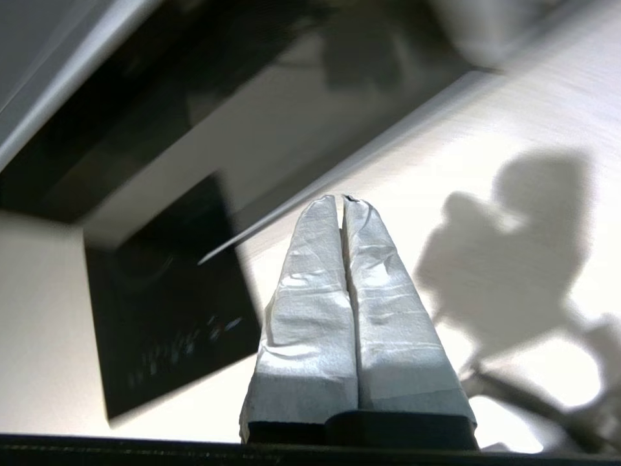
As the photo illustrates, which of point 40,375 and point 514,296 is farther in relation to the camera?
point 40,375

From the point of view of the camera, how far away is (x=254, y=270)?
47.7 cm

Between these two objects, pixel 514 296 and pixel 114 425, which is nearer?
pixel 514 296

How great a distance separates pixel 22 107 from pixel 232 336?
314mm

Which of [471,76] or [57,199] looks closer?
[57,199]

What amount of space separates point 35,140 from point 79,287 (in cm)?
47.5

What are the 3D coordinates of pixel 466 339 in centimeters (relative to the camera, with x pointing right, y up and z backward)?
(13.0, -9.0, -35.6)

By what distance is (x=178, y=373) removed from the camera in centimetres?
50.8

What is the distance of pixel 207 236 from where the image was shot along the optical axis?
0.445 meters

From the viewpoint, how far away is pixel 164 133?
0.939ft

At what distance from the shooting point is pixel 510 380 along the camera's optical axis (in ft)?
1.101

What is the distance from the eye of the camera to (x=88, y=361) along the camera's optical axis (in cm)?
60.7

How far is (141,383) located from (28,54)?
0.426m

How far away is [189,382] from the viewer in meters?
0.496

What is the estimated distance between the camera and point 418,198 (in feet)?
1.317

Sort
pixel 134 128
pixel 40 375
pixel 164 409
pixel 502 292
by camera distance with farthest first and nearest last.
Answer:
pixel 40 375 > pixel 164 409 > pixel 502 292 > pixel 134 128

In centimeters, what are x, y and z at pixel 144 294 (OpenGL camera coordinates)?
(-22.8, -8.4, -56.3)

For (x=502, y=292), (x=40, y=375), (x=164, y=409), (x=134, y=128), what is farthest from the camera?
(x=40, y=375)

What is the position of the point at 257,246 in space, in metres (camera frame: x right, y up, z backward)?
(-0.063, -0.015, -0.482)

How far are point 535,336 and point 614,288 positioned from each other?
0.065m

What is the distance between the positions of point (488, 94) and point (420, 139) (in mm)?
71

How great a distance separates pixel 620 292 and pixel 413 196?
0.584ft

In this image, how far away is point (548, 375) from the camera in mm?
325
